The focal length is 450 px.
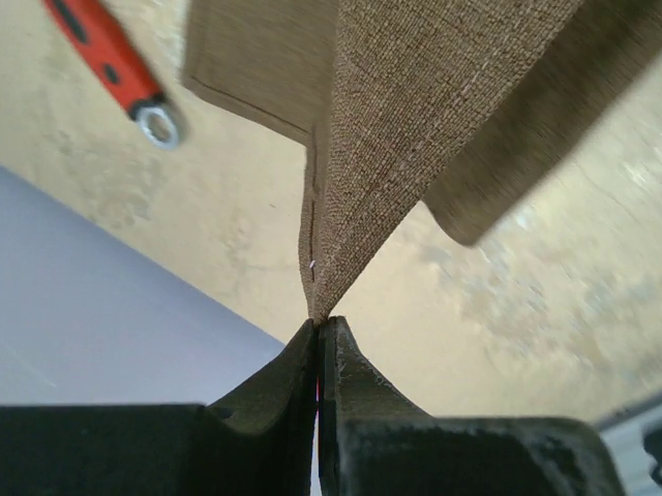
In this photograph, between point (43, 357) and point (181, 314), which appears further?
point (181, 314)

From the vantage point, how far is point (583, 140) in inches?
7.82

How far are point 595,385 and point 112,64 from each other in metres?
0.37

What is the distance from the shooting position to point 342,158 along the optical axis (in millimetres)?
155

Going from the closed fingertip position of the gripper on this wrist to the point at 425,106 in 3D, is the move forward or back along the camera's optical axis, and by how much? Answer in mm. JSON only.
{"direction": "back", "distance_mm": 20}

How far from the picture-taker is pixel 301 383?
89 mm

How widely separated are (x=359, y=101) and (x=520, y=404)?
281 millimetres

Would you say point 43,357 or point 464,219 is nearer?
point 464,219

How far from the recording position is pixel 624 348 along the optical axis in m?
0.26

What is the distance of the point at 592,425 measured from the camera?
0.31 meters

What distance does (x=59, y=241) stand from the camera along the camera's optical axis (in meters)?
0.46

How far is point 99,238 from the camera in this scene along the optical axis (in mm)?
439

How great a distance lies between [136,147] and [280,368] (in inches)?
11.51

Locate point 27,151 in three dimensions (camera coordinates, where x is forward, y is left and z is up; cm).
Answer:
(40.1, 26.7, 8.5)

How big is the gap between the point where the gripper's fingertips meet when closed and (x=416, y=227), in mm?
140

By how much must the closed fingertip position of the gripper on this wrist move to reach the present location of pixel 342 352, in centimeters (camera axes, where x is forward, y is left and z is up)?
(-3.9, -0.4, 0.1)

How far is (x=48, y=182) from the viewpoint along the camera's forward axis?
1.364 ft

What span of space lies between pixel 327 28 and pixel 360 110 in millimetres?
105

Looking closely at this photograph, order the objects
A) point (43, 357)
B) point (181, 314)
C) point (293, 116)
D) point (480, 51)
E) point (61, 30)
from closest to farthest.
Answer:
point (480, 51) → point (293, 116) → point (61, 30) → point (43, 357) → point (181, 314)

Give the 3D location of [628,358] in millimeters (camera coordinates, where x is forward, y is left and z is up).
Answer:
(261, -182, -67)

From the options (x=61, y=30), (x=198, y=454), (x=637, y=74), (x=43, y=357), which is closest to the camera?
(x=198, y=454)

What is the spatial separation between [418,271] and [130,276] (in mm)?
302

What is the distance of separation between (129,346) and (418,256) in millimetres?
288

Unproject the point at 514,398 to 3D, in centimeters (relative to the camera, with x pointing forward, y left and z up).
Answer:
(32.4, -13.8, -11.3)

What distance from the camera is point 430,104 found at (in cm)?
12.7

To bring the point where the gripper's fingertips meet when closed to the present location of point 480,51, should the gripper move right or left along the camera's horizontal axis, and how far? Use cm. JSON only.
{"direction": "right", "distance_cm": 3.9}

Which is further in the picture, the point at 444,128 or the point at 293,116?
the point at 293,116
